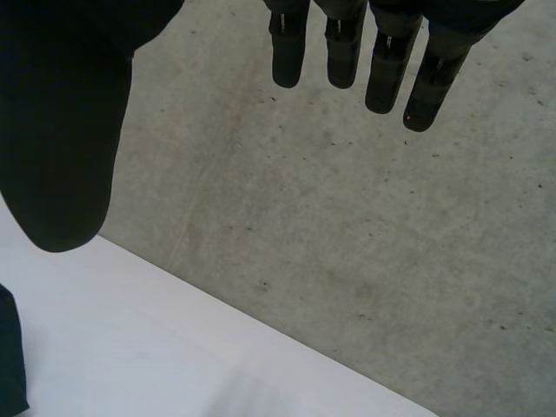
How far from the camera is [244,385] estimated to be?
0.508 metres

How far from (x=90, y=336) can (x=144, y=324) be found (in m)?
0.089

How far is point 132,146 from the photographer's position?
747mm

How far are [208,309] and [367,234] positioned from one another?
0.344 metres

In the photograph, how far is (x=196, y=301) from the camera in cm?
68.1

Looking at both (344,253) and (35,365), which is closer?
(35,365)

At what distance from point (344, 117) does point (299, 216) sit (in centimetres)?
21.0

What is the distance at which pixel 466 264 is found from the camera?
627 mm

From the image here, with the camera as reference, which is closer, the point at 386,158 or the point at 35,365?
the point at 35,365

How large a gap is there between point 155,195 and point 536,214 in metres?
0.737

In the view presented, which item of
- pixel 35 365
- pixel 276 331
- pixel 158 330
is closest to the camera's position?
pixel 35 365

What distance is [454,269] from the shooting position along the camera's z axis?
63.2 centimetres

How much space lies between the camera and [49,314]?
476mm

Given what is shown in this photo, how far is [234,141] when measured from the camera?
0.699 m

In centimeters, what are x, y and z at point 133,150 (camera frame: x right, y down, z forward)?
(-31.0, -12.0, 74.7)

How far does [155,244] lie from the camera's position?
754 mm

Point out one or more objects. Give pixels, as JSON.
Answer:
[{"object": "shorts", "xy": [8, 355]}]

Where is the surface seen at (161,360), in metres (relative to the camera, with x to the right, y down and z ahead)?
(-0.162, 0.220, 0.484)
